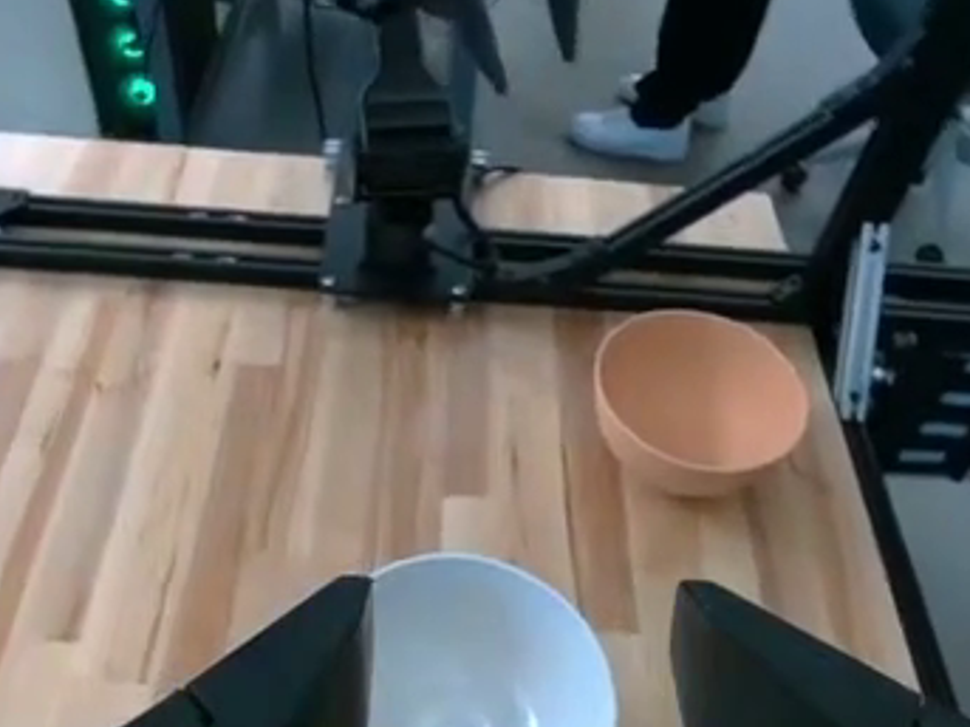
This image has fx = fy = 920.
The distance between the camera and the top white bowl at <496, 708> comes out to 49.0 cm.
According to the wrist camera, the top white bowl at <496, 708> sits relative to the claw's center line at 23.4 cm down.
